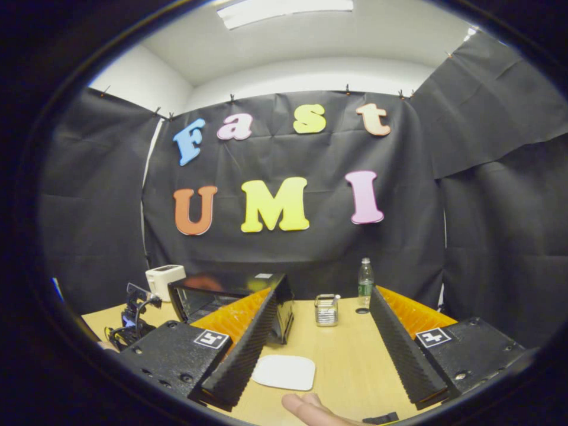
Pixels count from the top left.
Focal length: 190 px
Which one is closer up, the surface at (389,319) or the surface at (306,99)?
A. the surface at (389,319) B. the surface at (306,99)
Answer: A
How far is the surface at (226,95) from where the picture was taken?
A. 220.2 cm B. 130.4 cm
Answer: B
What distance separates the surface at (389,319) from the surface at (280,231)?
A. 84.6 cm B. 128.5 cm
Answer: A
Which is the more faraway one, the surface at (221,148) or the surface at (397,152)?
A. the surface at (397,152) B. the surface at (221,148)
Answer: B
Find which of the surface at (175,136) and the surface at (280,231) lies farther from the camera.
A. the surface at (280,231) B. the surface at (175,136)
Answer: B
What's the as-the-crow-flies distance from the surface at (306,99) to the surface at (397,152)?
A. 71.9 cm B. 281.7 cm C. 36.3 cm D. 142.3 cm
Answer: A
